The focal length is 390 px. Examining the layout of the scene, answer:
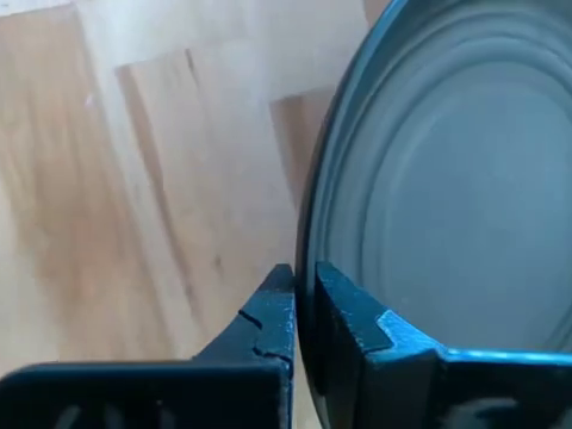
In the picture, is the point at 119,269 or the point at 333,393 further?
the point at 119,269

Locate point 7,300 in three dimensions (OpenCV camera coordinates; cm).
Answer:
(-9.1, 2.8, 12.0)

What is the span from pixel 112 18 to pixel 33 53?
0.027 meters

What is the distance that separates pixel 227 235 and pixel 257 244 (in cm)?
1.2

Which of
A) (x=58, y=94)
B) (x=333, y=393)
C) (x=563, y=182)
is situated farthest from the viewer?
(x=563, y=182)

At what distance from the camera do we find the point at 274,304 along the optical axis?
0.078 meters

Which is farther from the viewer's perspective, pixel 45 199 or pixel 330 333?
pixel 45 199

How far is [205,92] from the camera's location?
0.130 meters

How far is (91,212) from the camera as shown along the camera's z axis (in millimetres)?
124

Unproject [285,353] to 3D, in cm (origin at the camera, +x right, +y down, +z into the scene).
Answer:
(0.0, 2.2, 6.1)

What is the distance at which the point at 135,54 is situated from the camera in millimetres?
123

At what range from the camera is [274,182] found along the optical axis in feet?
0.457

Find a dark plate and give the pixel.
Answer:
(474, 178)

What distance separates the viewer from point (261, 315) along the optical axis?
0.073m

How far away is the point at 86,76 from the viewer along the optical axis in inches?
4.71

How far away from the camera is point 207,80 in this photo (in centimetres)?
13.0

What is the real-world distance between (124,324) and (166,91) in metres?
0.081

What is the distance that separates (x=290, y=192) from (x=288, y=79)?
0.131ft
